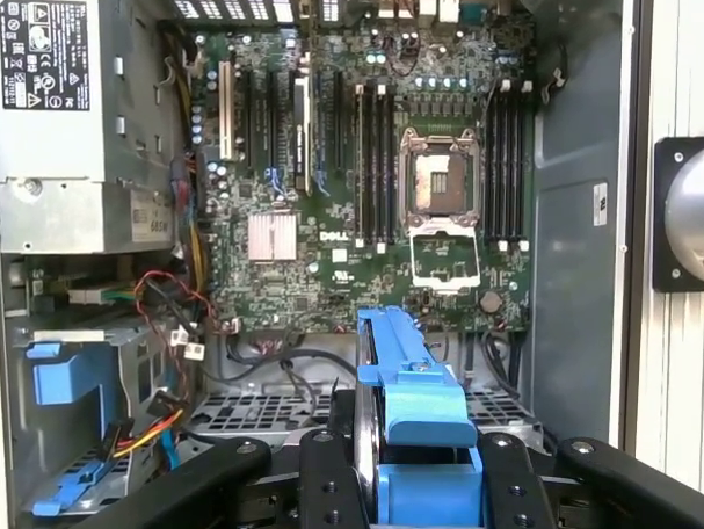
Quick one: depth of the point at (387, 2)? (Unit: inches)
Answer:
16.1
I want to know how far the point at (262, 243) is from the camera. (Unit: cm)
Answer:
42.8
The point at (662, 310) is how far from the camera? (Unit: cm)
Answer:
48.8
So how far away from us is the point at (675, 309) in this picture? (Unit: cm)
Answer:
48.9
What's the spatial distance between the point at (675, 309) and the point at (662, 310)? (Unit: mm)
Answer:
15
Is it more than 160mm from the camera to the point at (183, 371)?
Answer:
yes
